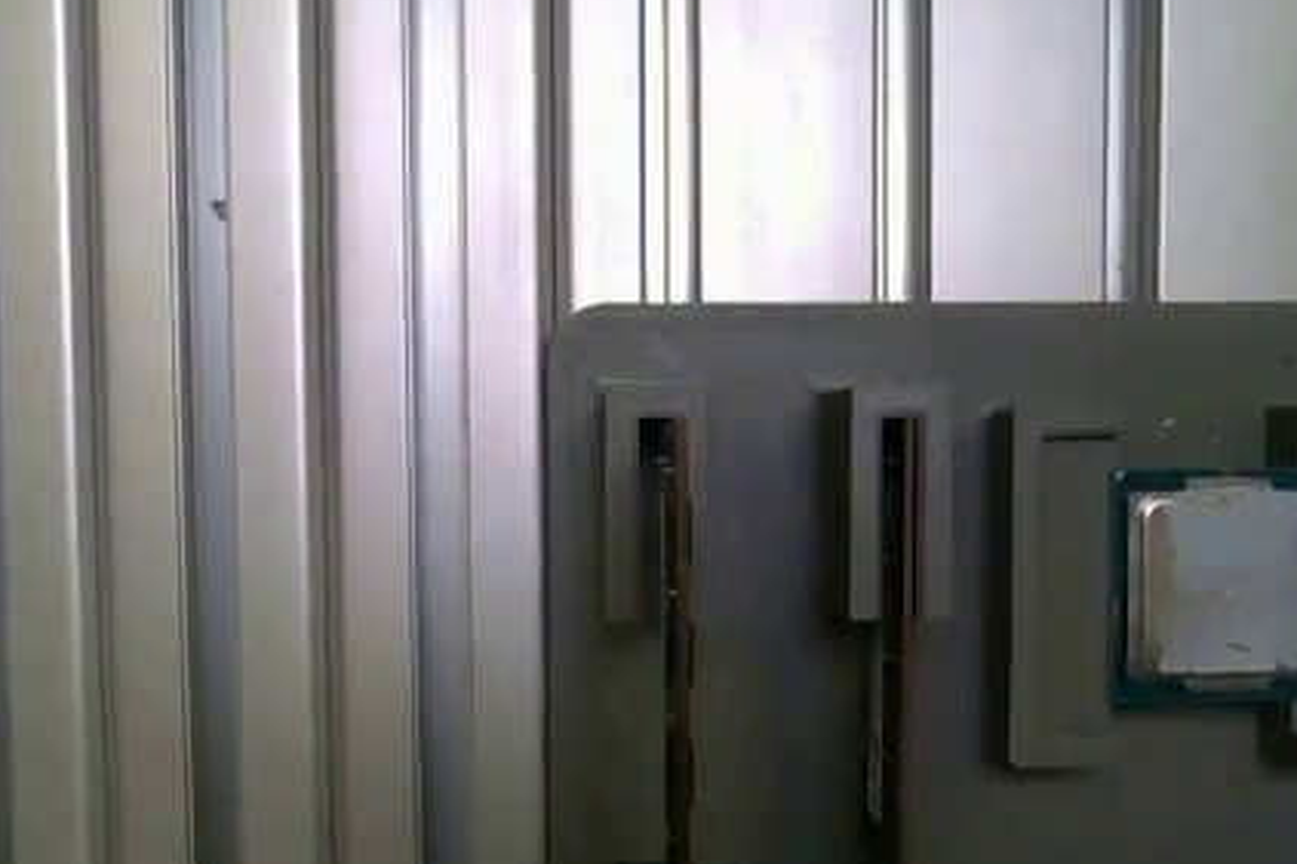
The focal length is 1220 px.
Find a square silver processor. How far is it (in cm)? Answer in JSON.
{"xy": [1233, 548], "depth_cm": 18.8}
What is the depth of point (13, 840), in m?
0.210
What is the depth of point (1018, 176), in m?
0.204
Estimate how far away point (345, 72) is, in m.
0.204
